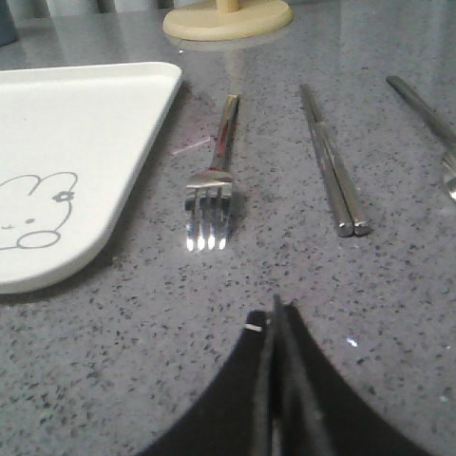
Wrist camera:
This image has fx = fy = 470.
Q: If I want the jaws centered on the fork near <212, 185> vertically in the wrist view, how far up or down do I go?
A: 0.4 centimeters up
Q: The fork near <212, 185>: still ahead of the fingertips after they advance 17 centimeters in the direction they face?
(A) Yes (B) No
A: (B) No
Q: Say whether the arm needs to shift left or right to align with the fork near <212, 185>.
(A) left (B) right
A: (A) left
